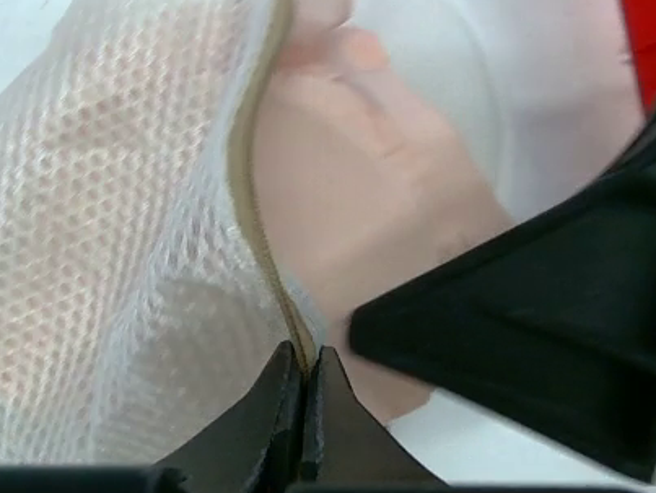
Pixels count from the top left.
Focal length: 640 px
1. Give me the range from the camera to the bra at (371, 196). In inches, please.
about 8.0 inches
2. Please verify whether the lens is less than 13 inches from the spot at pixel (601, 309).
yes
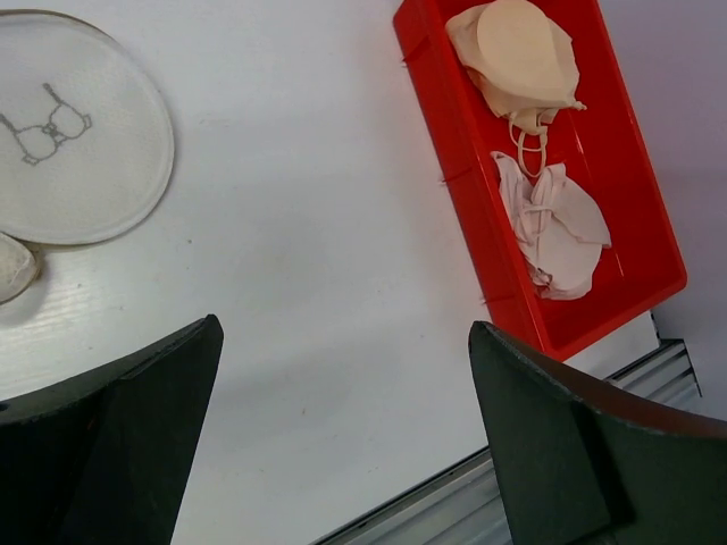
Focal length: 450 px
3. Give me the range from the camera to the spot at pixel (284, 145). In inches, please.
about 16.9 inches
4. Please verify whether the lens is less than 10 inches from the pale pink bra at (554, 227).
no
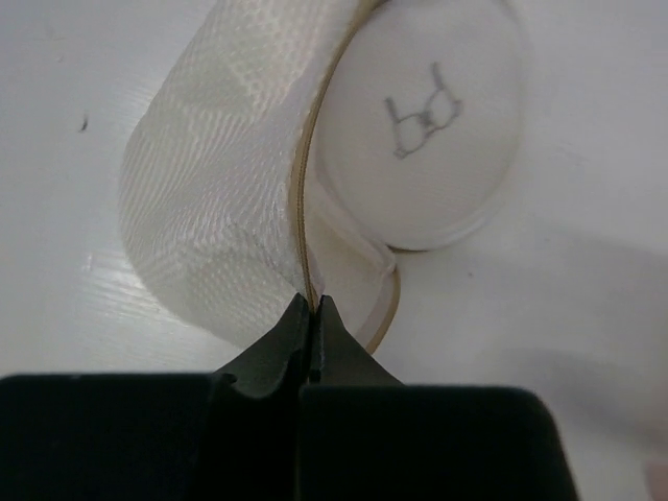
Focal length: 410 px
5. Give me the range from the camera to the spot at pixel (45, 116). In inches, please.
about 9.9 inches
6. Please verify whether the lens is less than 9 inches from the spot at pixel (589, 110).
no
